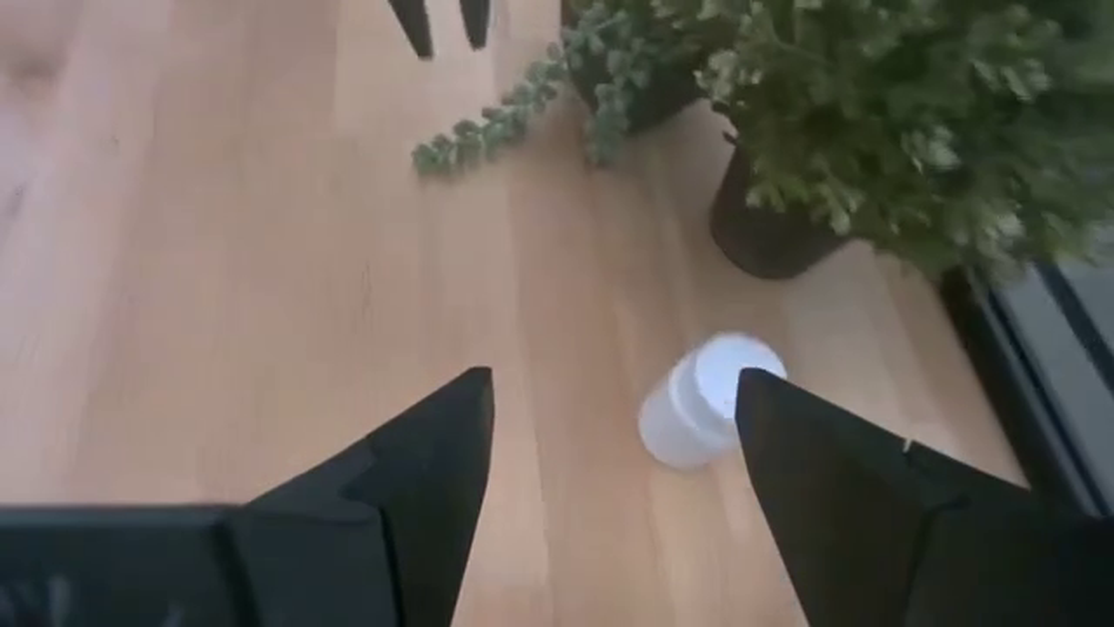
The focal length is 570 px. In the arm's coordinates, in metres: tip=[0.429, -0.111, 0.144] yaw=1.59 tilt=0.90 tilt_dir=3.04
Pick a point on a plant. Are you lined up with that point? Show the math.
Plant: pixel (918, 110)
Where the gripper would land if it went straight down: (529, 536)
Offset right in the image ≈ 0.092 m
Offset up in the image ≈ 0.091 m
Image right, in the arm's axes = (cos(yaw), sin(yaw)) = (cos(1.59), sin(1.59)) = (-0.019, 1.000)
Image up, in the arm's axes = (-sin(yaw), cos(yaw)) = (-1.000, -0.019)
Move = offset right × image right + offset up × image up = 0.092 × (-0.019, 1.000) + 0.091 × (-1.000, -0.019) = (-0.093, 0.090) m
Goal = tip + move = (0.429, -0.111) + (-0.093, 0.090) = (0.336, -0.021) m
Distance to move = √((-0.093)² + 0.090²) = 0.129 m
Lined up (within 0.02 m)? 0.129 ≥ 0.02, so no
